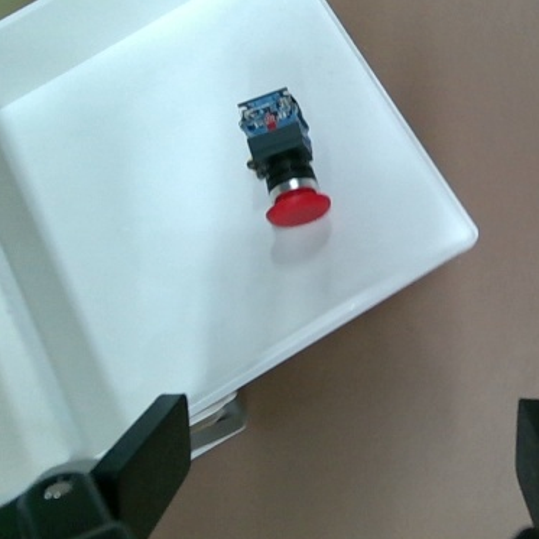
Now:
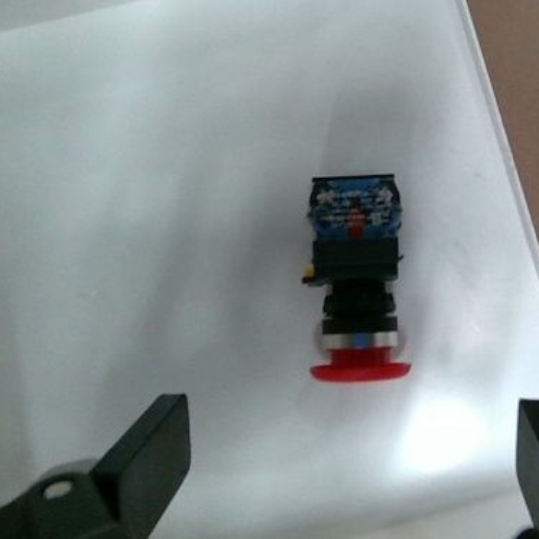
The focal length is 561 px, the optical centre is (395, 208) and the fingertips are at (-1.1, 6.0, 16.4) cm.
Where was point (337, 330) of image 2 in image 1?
[274, 184]
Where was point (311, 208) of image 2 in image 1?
[242, 122]
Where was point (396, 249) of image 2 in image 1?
[298, 127]
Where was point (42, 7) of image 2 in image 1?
[55, 66]
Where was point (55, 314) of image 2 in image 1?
[105, 247]
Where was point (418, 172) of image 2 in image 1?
[311, 91]
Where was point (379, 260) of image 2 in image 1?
[290, 137]
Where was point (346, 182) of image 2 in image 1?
[258, 101]
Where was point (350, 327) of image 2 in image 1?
[281, 179]
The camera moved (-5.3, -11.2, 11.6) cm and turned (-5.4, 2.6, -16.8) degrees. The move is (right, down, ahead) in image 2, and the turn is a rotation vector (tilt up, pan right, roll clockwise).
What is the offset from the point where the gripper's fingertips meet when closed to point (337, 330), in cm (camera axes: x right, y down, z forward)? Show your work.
Match in image 1: (274, 184)
Lens distortion: small
Without the rotation = (274, 184) rotated by (5.4, -2.6, 16.8) degrees = (266, 92)
Shift in y = 92 - 330 = -238 px
Pixels from centre = 92 - 208 = -116 px
Depth = (focal length · move down - pixels from centre · move ahead) / shift = (561 · (-11.2) - (-116) · 11.6) / (-238) = (-6283.2 - (-1345.6)) / (-238) = -4937.6 / (-238) = 20.7 cm
Right of the camera = (x - centre x) · depth / focal length = (337 - 395) · 20.7 / 561 = -2.1 cm
Down from the camera = (y - centre y) · depth / focal length = (330 - 208) · 20.7 / 561 = 4.5 cm
From the fingertips = (right, down, depth) - fingertips = (-2.1, 4.5, 20.7) - (-1.1, 6.0, 16.4) = (-1.0, -1.5, 4.3) cm
Would the fingertips close on that exact spot? no
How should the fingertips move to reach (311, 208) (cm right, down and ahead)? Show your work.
Match in image 1: (242, 122)
Lens distortion: small
Without the rotation = (242, 122) rotated by (5.4, -2.6, 16.8) degrees = (251, 20)
Shift in y = 20 - 208 = -188 px
Pixels from centre = 20 - 208 = -188 px
Depth = (focal length · move down - pixels from centre · move ahead) / shift = (561 · (-11.2) - (-188) · 11.6) / (-188) = (-6283.2 - (-2180.8)) / (-188) = -4102.4 / (-188) = 21.8 cm
Right of the camera = (x - centre x) · depth / focal length = (311 - 395) · 21.8 / 561 = -3.3 cm
Down from the camera = (y - centre y) · depth / focal length = (208 - 208) · 21.8 / 561 = 0.0 cm
From the fingertips = (right, down, depth) - fingertips = (-3.3, 0.0, 21.8) - (-1.1, 6.0, 16.4) = (-2.2, -6.0, 5.4) cm
Would the fingertips close on that exact spot? no
